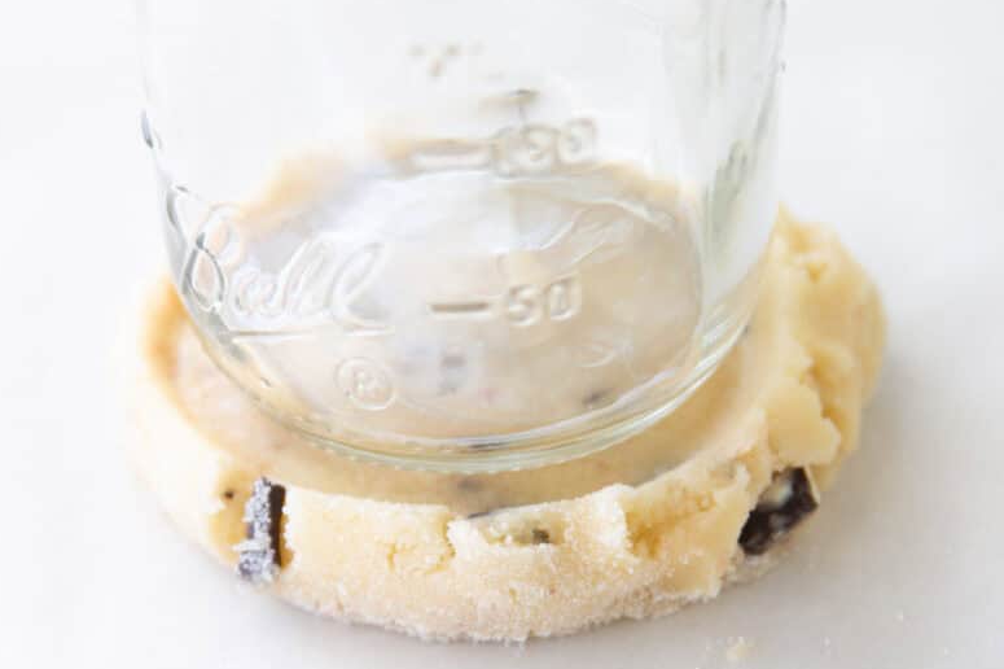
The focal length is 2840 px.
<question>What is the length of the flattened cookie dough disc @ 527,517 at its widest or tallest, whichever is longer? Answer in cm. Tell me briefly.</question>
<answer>The length of the flattened cookie dough disc @ 527,517 is about 7.4 cm.</answer>
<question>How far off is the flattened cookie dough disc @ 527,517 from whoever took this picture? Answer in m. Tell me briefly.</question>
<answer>The estimated depth of the flattened cookie dough disc @ 527,517 from the camera is 0.297 m.</answer>
